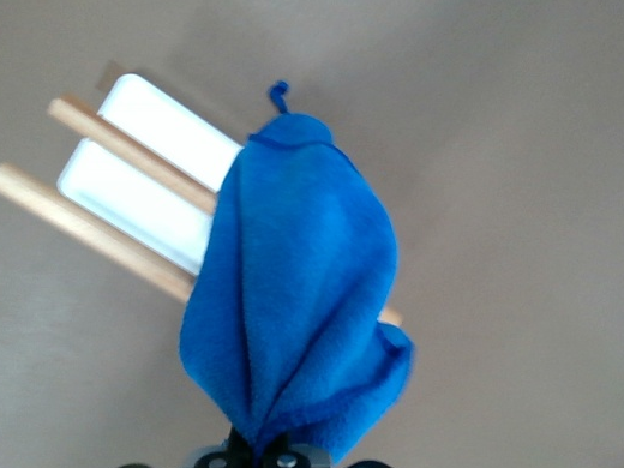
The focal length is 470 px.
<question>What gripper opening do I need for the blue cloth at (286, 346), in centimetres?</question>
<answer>6.1</answer>
